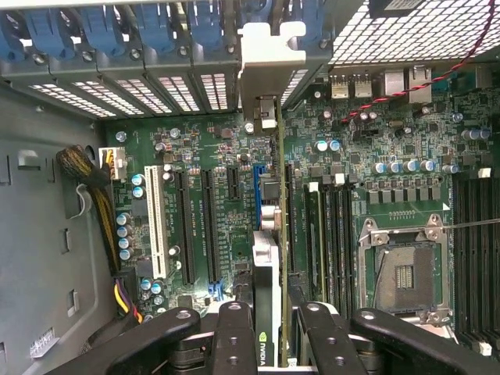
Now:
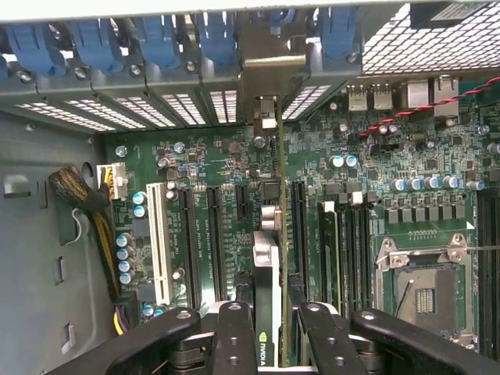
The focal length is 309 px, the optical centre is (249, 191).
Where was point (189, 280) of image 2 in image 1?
[184, 257]
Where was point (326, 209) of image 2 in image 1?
[311, 189]
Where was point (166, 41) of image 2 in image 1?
[162, 28]
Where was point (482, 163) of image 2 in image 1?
[456, 149]
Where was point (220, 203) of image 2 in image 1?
[213, 185]
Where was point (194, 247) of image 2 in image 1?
[188, 226]
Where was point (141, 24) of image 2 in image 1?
[140, 13]
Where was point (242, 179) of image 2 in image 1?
[233, 162]
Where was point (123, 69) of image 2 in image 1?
[125, 52]
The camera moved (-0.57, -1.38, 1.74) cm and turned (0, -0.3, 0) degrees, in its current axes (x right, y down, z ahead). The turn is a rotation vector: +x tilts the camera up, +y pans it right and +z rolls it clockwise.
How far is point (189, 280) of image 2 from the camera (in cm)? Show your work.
In image 1: (184, 257)
Lens distortion: small
Corrected for the turn = (184, 257) rotated by (0, 0.3, 0) degrees = (186, 257)
Shift in y = 257 − 280 = -23 px
Pixels from centre = 257 − 191 = 66 px
Depth = (focal length × move down − pixels from centre × move ahead) ÷ shift = (309 × (-1.38) − 66 × 1.74) ÷ (-23) = (-426.42 − 114.84) ÷ (-23) = -541.26 ÷ (-23) = 23.5 cm
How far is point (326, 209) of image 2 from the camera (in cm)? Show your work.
In image 1: (311, 189)
Lens distortion: small
Corrected for the turn = (311, 189) rotated by (0, 0.3, 0) degrees = (313, 189)
Shift in y = 189 − 209 = -20 px
Pixels from centre = 189 − 191 = -2 px
Depth = (focal length × move down − pixels from centre × move ahead) ÷ shift = (309 × (-1.38) − (-2) × 1.74) ÷ (-20) = (-426.42 − (-3.48)) ÷ (-20) = -422.94 ÷ (-20) = 21.1 cm
